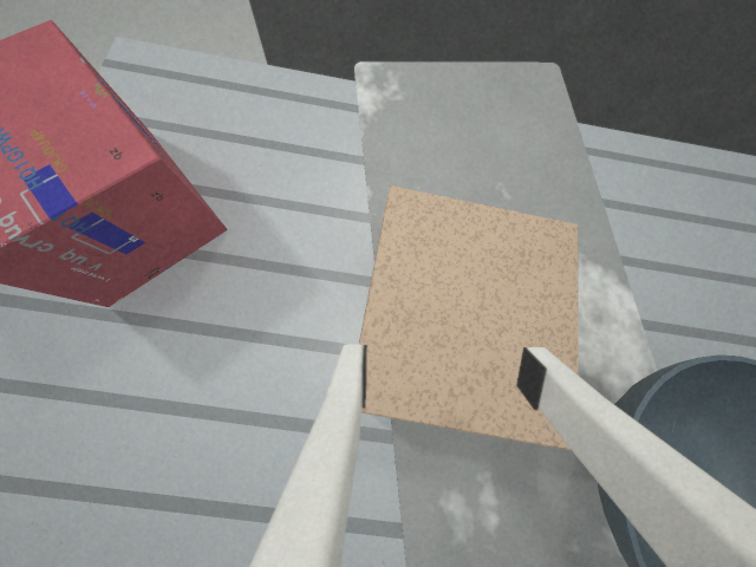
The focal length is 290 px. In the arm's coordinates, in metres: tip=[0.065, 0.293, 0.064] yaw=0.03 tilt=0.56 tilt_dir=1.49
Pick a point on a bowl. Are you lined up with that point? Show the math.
Bowl: pixel (697, 429)
Going straight down, the gripper lands at: (417, 364)
Offset right in the image ≈ 0.209 m
Offset up in the image ≈ -0.042 m
Image right, in the arm's axes = (cos(yaw), sin(yaw)) = (cos(0.03), sin(0.03)) = (1.000, 0.030)
Image up, in the arm's axes = (-sin(yaw), cos(yaw)) = (-0.030, 1.000)
Move = offset right × image right + offset up × image up = 0.209 × (1.000, 0.030) + (-0.042) × (-0.030, 1.000) = (0.210, -0.036) m
Target = tip + move = (0.065, 0.293) + (0.210, -0.036) = (0.275, 0.257) m
Distance to move = √(0.210² + (-0.036)²) = 0.213 m
Lined up (within 0.02 m)? 0.213 ≥ 0.02, so no
